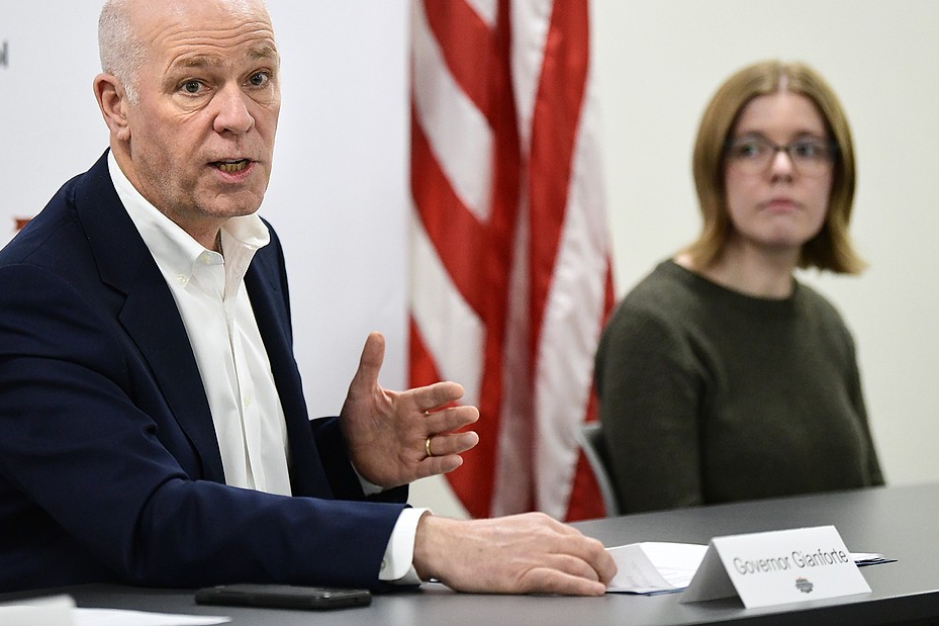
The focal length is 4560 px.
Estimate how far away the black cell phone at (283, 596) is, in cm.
371.2
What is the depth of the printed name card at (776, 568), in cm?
373.2
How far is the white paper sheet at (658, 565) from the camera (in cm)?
377.5
